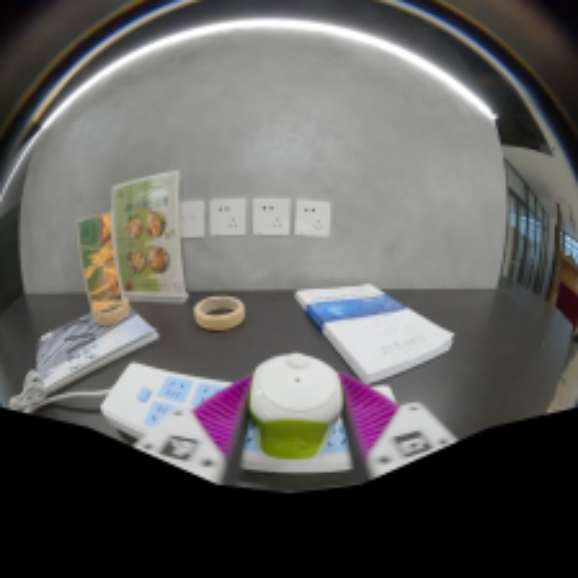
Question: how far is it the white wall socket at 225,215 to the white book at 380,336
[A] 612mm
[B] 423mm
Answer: B

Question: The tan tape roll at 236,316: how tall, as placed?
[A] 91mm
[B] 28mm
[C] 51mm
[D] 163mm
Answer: B

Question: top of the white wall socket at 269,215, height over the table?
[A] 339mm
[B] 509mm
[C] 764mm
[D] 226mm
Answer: D

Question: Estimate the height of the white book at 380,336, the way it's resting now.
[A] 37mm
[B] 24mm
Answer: B

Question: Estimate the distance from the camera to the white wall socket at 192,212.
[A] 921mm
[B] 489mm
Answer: B

